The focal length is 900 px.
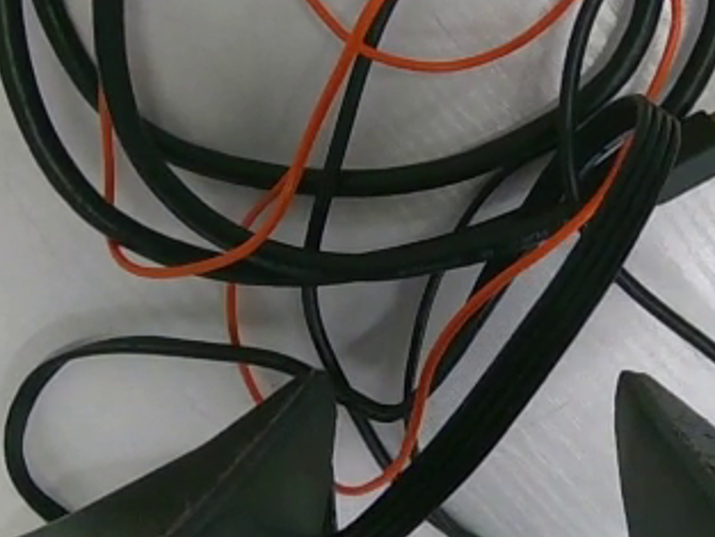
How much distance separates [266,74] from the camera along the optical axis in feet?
0.605

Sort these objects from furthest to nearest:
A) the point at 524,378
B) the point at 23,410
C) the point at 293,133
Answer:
the point at 23,410, the point at 293,133, the point at 524,378

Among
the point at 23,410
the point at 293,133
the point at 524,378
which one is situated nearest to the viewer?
the point at 524,378

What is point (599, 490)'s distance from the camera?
0.197m

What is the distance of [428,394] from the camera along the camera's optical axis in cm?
19.2

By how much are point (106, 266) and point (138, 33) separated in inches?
1.95

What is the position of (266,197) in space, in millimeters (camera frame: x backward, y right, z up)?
(-188, -18, 14)

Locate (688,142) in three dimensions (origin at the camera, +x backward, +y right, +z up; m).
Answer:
(-0.157, 0.060, 0.023)

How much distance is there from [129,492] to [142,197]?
107 millimetres

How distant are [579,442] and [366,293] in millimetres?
58

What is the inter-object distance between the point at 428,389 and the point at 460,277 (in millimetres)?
25

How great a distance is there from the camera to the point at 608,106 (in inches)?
6.47

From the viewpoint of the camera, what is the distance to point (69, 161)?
174 mm

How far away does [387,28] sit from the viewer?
17.8 centimetres

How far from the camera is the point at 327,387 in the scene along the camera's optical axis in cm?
14.8

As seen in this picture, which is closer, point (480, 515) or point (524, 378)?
point (524, 378)

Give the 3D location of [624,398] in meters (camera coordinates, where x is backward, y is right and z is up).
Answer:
(-0.137, 0.042, -0.021)

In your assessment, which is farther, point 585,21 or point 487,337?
point 487,337

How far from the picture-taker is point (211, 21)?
0.183 m

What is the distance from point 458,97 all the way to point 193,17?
0.179ft

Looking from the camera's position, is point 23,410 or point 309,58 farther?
point 23,410

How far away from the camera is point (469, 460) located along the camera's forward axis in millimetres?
130

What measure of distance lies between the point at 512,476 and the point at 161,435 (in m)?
0.080
